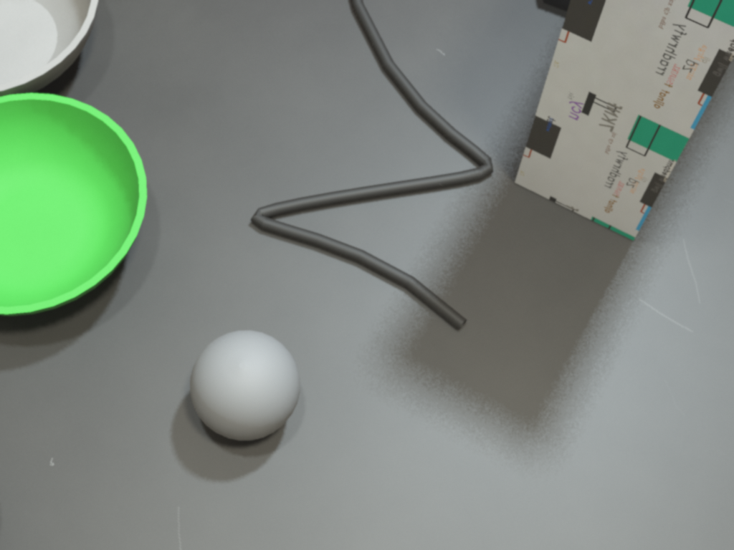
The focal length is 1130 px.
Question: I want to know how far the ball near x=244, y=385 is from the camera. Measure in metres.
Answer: 0.420 metres.

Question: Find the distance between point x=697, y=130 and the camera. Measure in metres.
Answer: 0.526 metres.

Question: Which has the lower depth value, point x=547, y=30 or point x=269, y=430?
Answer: Point x=269, y=430.

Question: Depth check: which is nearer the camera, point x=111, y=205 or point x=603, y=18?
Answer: Point x=603, y=18.

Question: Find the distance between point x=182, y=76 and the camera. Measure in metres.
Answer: 0.528 metres.

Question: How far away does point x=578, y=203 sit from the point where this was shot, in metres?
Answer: 0.497 metres.

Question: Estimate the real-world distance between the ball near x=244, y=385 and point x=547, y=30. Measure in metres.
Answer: 0.243 metres.

